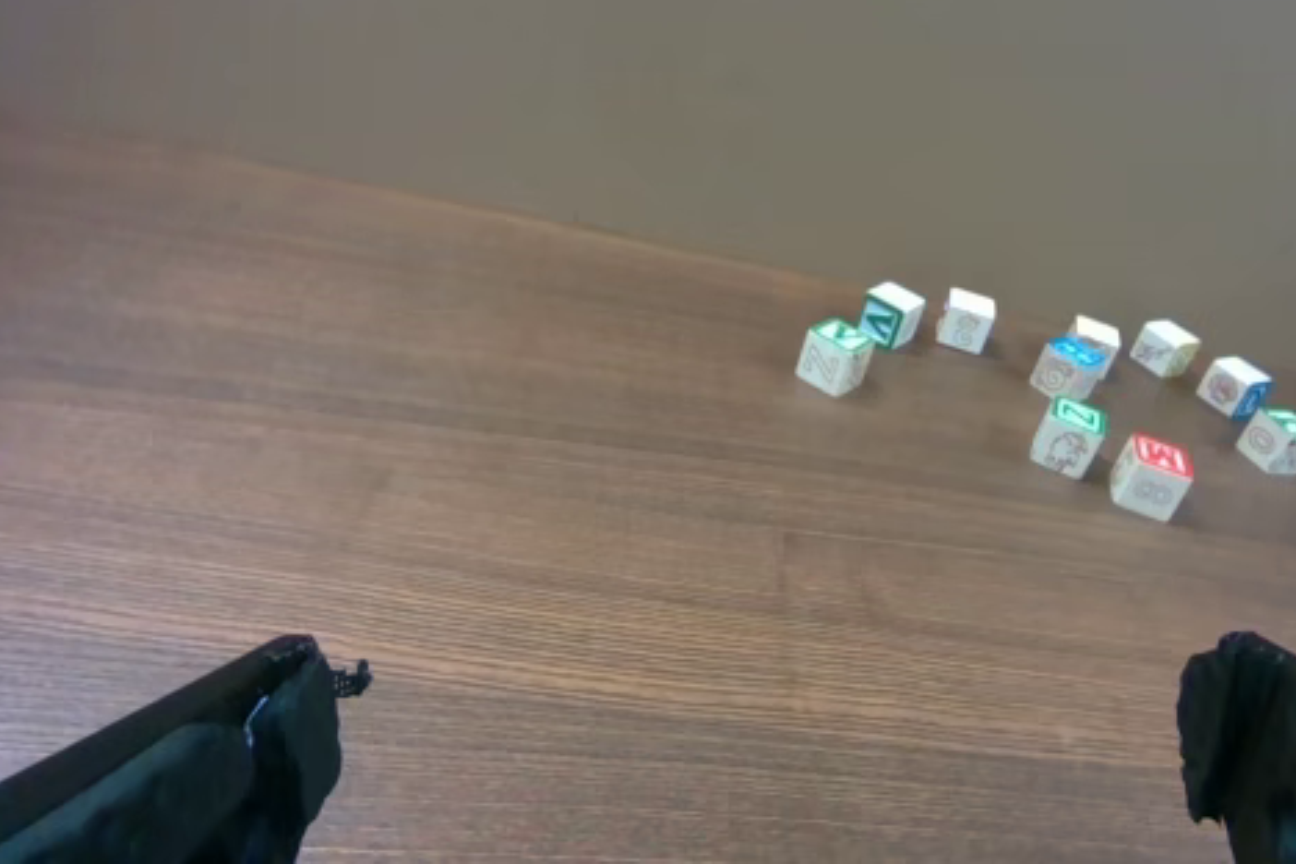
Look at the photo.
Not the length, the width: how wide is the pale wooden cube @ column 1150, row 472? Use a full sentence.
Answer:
Edge to edge, the pale wooden cube @ column 1150, row 472 spans 3.9 centimeters.
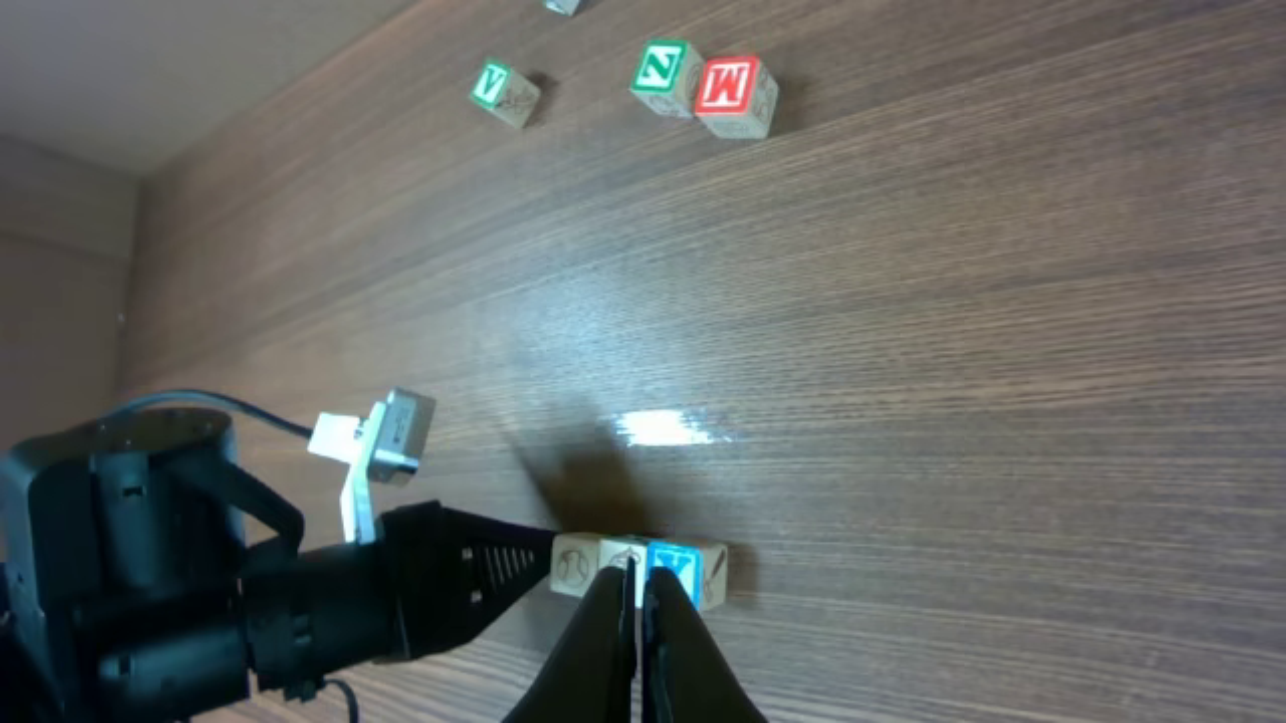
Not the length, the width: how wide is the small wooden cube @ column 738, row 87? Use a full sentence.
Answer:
Edge to edge, the small wooden cube @ column 738, row 87 spans 4.1 centimeters.
